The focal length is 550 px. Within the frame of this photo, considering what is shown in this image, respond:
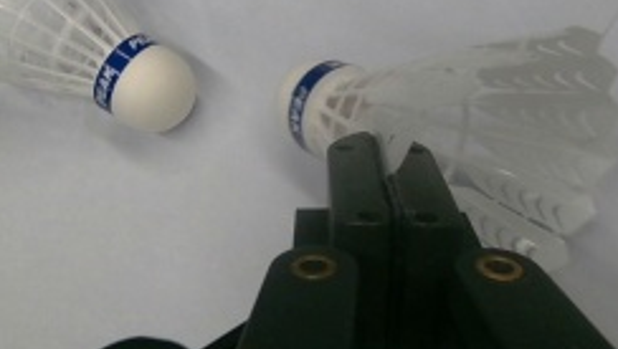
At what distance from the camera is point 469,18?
0.162 meters

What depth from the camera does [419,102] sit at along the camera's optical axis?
119 millimetres

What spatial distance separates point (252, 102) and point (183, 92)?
21 mm

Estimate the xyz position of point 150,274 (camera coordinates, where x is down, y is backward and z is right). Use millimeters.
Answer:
(28, -158, -44)

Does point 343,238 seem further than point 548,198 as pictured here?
No

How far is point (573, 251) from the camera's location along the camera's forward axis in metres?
0.124

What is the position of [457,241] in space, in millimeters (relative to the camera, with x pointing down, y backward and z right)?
(10, -78, 21)

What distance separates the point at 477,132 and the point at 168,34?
4.50 inches

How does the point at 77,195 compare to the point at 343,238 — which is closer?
the point at 343,238

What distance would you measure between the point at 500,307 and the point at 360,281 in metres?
0.023

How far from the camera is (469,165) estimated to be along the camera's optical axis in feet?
0.410

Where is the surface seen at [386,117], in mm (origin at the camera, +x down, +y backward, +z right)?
(-13, -121, 17)

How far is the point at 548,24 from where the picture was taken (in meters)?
0.155

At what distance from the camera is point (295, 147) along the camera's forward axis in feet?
0.527

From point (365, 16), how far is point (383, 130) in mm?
65

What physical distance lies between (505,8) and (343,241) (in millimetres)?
113

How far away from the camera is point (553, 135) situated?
0.392 ft

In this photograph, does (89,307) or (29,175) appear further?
(29,175)

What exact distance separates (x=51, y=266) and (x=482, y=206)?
0.410 ft

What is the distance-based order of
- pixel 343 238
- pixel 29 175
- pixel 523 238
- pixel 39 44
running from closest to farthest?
pixel 343 238 < pixel 523 238 < pixel 39 44 < pixel 29 175

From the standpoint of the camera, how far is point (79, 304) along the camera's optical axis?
0.160m

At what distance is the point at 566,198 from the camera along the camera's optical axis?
11.8 cm

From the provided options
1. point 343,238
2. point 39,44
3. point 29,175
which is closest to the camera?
point 343,238
